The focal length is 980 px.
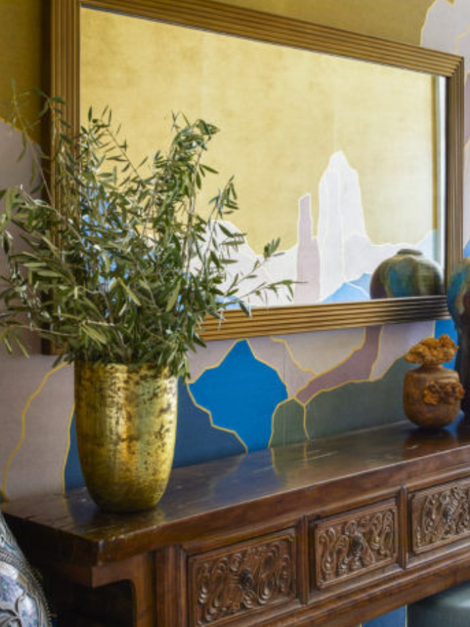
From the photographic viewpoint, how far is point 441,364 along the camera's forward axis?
9.24 feet

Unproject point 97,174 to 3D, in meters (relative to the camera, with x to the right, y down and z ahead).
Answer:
(-0.27, -0.28, 1.95)

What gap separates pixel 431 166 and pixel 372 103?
13.6 inches

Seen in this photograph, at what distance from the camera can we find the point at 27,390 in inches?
84.4

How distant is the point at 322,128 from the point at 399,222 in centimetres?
44

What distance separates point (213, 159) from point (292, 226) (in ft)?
1.08

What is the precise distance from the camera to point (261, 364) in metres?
2.62

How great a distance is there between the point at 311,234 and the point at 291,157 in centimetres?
22

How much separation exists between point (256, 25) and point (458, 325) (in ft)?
3.63

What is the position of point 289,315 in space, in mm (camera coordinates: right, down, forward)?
(145, 5, 2613)

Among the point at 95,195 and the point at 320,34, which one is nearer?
the point at 95,195

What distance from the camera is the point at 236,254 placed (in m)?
2.45

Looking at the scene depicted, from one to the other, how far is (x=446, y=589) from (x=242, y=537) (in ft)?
2.71

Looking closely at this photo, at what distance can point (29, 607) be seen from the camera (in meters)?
1.70

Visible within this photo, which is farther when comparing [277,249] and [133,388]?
[277,249]

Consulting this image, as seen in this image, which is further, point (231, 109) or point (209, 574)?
point (231, 109)

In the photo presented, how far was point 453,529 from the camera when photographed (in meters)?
2.56

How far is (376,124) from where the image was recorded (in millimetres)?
2876

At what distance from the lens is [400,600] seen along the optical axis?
2.40m

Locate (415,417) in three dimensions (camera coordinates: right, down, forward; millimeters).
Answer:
(510, 292, 2757)

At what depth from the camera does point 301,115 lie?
2638 millimetres
